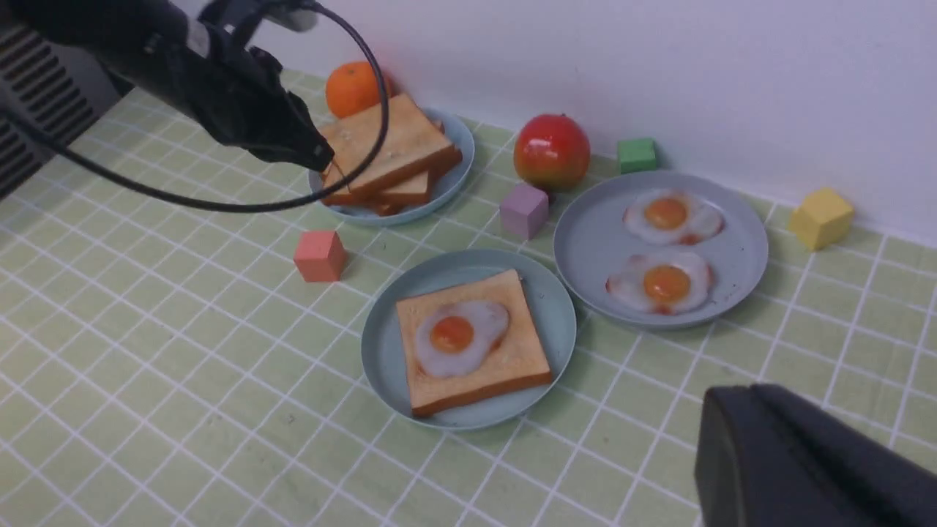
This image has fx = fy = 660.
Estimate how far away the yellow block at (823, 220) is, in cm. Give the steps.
Actual size ≈ 4.7 cm
Edges: (803, 201), (841, 238)
Size in pixels = √((841 - 803)² + (238 - 201)²) = 53 px
Distance from the camera = focal length × actual size / size in pixels = 660 × 4.7 / 53 = 58.5 cm
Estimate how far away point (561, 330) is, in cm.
56.4
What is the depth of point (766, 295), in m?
0.565
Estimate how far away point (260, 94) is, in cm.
48.1
